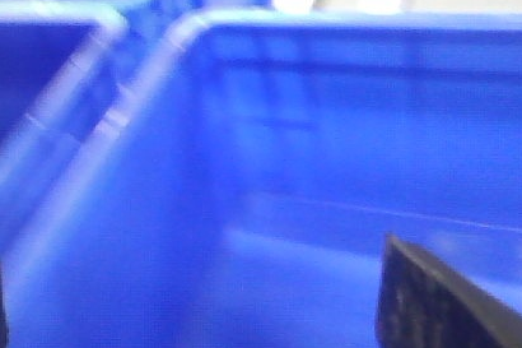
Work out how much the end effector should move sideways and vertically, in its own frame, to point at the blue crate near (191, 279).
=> It's 0.004 meters to the right and 0.175 meters down.
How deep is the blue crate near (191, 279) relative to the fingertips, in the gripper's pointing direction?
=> About 0.261 meters along the axis.
